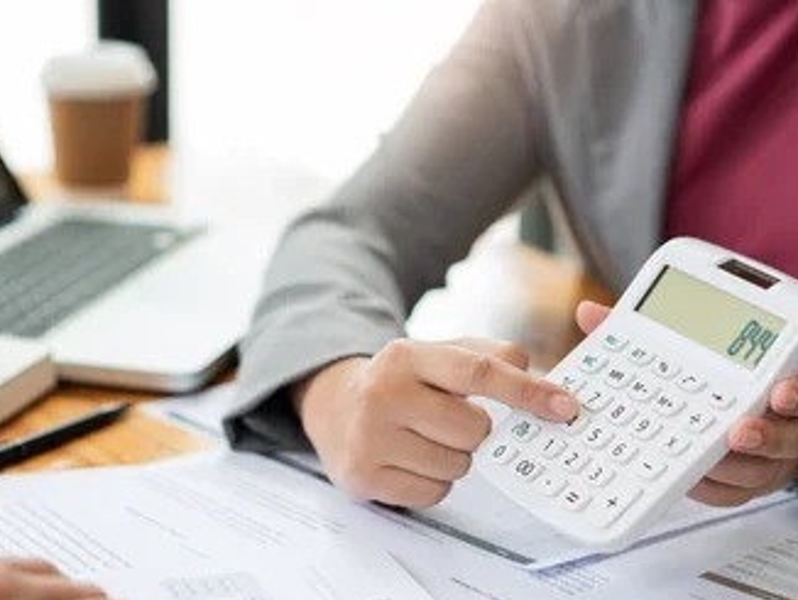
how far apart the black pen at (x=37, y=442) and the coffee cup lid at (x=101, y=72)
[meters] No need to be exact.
Looks like 0.49 m.

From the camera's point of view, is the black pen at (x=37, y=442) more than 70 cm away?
yes

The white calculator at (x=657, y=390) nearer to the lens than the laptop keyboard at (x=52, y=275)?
yes

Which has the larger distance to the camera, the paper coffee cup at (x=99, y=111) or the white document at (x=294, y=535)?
My answer is the paper coffee cup.

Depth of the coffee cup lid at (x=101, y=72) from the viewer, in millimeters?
It's roughly 1615 mm from the lens.

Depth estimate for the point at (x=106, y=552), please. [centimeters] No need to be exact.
107 cm.

